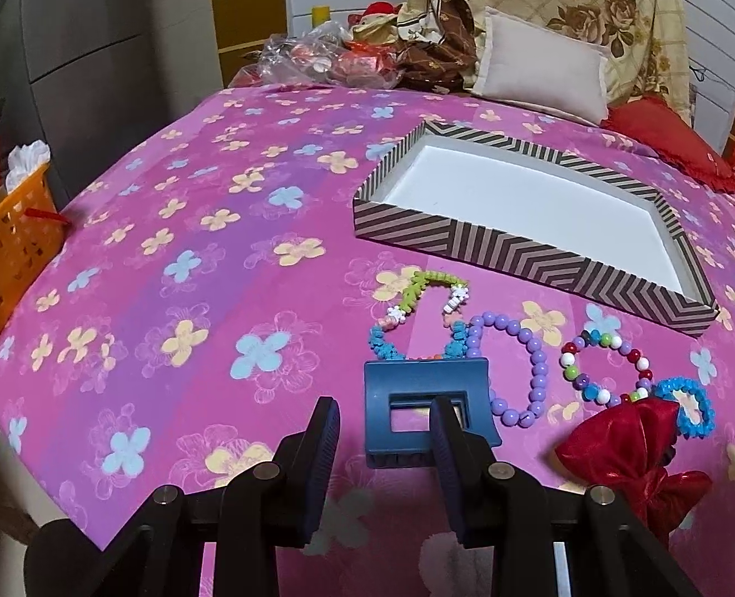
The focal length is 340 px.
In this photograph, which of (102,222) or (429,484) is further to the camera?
(102,222)

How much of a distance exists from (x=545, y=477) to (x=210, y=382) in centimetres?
20.6

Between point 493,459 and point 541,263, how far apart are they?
18.8cm

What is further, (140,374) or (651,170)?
(651,170)

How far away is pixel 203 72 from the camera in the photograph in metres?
1.18

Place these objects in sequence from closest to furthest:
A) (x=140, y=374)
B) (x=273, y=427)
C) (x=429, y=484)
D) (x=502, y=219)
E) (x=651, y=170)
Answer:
(x=429, y=484)
(x=273, y=427)
(x=140, y=374)
(x=502, y=219)
(x=651, y=170)

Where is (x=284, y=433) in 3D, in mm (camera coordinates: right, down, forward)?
(-46, 73, 173)

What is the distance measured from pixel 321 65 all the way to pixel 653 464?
1.04 meters

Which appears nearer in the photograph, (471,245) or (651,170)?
(471,245)

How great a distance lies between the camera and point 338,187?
35.2 cm

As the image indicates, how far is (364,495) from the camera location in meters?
0.15

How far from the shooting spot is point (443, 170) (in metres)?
0.37

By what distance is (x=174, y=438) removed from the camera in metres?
0.17

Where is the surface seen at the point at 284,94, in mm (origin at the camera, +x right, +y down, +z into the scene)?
(-204, -492, 701)

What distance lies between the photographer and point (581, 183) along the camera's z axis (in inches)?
14.31

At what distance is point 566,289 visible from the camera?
0.773ft

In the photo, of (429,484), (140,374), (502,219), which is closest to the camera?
(429,484)

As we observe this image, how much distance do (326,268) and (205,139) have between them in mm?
451

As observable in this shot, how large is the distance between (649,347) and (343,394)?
23.2cm

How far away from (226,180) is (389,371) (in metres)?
0.34

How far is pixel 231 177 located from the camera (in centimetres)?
38.7

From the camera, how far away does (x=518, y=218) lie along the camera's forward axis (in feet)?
1.00

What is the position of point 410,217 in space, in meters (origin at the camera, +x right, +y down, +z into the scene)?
(0.031, -0.060, 0.249)
